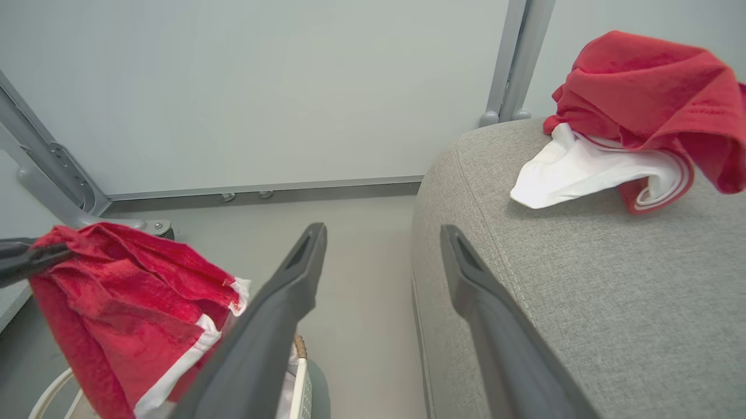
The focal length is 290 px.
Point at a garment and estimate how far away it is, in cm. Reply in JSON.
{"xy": [651, 95], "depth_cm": 18.2}
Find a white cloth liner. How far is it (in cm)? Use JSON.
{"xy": [584, 163], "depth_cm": 23.5}
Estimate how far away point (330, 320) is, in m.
0.527
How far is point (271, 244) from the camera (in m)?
0.672
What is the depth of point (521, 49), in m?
0.531
